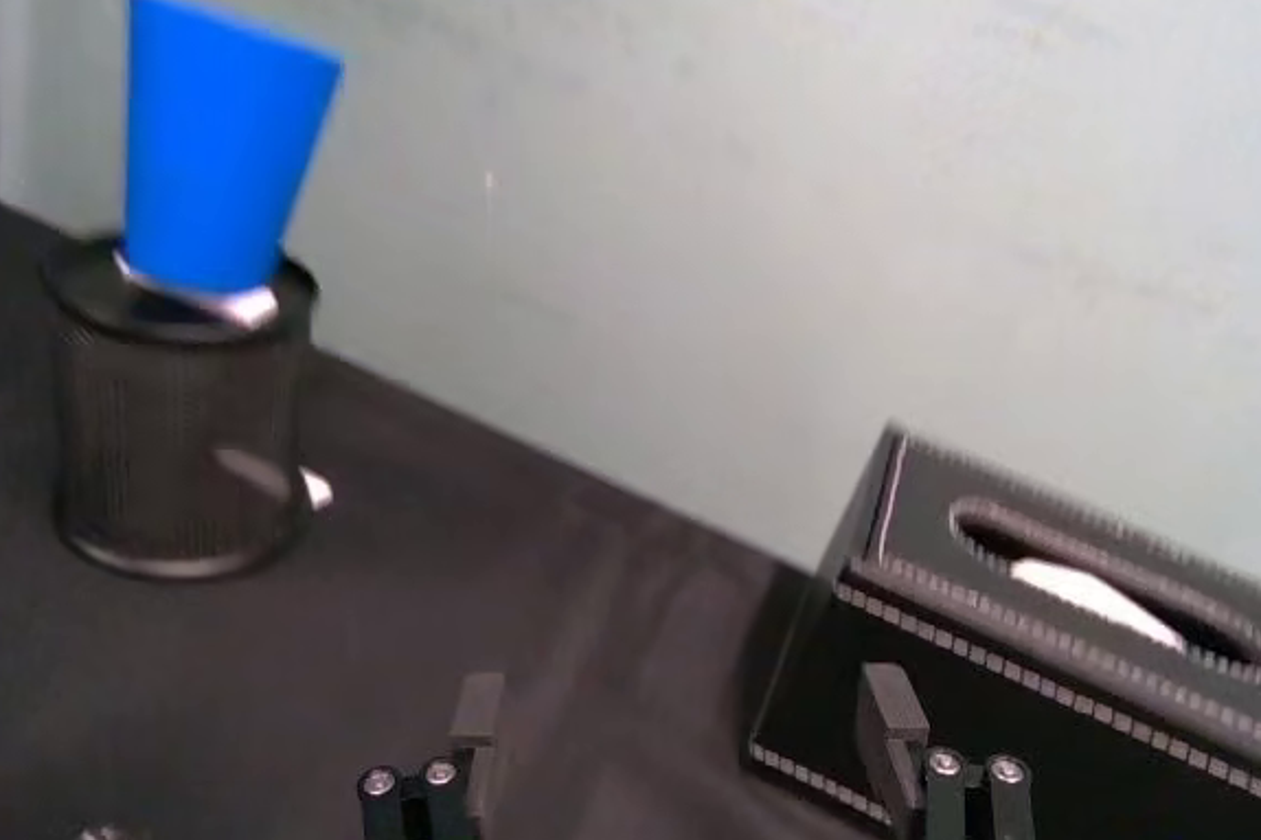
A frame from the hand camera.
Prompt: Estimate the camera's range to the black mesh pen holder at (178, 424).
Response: About 10.7 in

